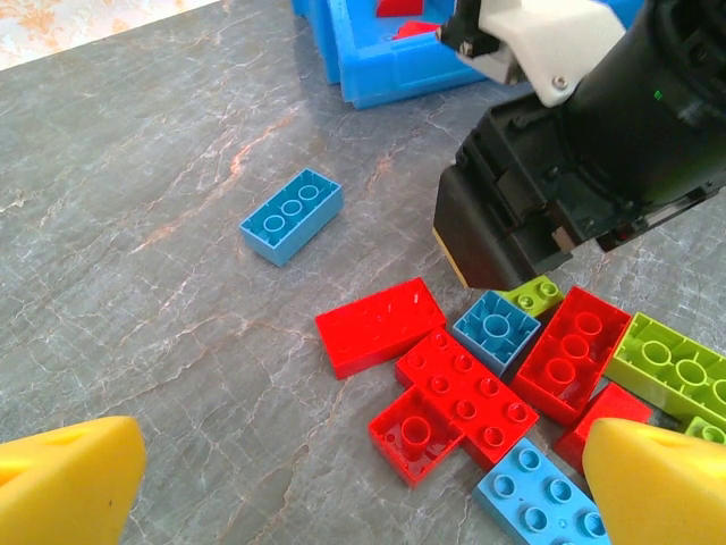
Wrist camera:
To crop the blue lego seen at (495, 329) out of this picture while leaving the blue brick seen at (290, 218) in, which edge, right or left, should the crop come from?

right

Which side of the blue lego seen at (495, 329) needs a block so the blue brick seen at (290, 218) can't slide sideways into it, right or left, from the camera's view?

left

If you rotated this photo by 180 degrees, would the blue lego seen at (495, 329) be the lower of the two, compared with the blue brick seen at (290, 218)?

no

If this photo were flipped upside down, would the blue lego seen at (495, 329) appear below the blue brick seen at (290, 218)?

no

